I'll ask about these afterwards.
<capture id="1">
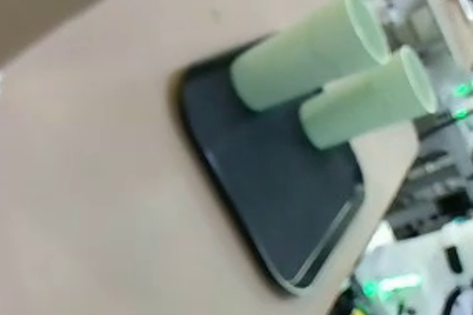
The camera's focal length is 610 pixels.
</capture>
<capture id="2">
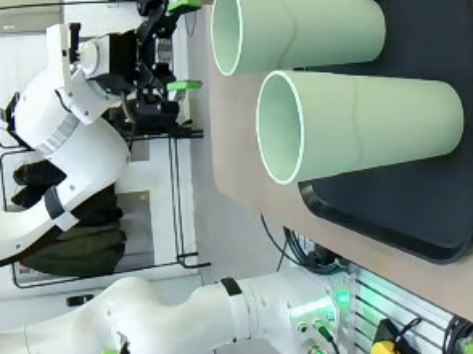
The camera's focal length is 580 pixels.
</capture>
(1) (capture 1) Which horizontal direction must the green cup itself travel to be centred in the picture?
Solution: left
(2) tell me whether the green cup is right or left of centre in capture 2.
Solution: right
